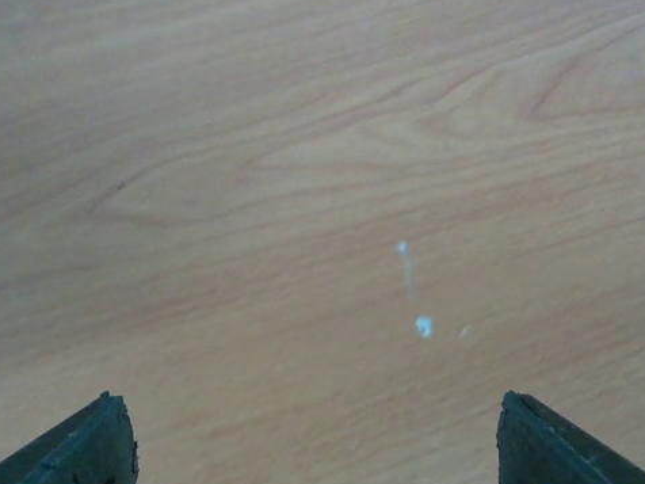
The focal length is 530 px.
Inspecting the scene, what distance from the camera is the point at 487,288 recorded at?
227 mm

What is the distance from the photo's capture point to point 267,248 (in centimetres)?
22.1

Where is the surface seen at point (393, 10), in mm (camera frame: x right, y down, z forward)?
(35, -114, 260)

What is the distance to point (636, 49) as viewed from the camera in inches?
10.61

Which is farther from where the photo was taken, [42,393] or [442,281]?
[442,281]

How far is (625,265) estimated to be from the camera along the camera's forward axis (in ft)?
0.777

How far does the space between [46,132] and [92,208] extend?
0.042 metres

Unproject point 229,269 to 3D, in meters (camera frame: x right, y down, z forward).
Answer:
(-0.038, 0.011, 0.217)

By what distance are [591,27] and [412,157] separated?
12.4 centimetres

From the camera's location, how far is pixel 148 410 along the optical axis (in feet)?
0.654

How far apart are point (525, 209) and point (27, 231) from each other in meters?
0.213

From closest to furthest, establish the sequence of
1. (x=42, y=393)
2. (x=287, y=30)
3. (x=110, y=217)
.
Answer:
(x=42, y=393)
(x=110, y=217)
(x=287, y=30)

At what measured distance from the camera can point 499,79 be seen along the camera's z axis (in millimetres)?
256

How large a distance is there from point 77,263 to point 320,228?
0.328 ft

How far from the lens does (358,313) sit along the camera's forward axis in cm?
21.8

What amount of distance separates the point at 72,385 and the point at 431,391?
0.139 m

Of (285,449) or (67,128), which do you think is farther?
(67,128)

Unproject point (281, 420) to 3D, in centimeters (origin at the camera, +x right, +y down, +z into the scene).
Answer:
(-1.6, 6.9, 20.4)

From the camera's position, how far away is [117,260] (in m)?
0.213

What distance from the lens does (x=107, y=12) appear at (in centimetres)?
24.3

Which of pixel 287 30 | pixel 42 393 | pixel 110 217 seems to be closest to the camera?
pixel 42 393

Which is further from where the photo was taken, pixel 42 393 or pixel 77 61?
pixel 77 61

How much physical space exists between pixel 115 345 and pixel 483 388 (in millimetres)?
147
